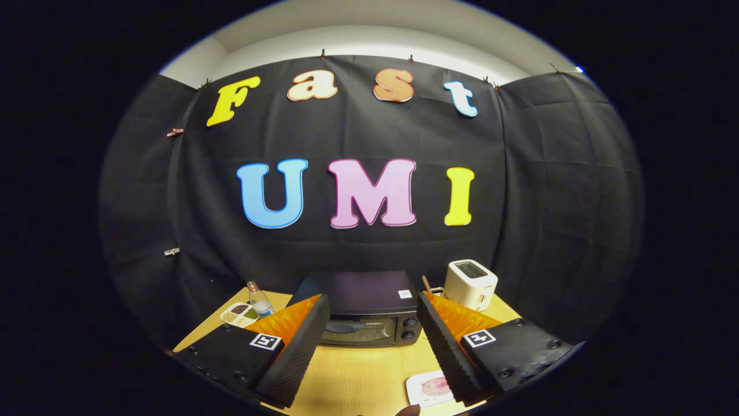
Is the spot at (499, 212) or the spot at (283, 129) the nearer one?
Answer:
the spot at (283, 129)
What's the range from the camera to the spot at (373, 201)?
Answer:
approx. 77.1 cm
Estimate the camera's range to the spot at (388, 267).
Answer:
approx. 80.4 cm
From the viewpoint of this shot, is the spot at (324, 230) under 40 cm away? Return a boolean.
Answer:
false
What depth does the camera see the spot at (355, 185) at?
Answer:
approx. 75.9 cm
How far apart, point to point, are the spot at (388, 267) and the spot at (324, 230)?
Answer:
approx. 34.2 cm
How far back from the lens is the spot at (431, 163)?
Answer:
approx. 79.3 cm
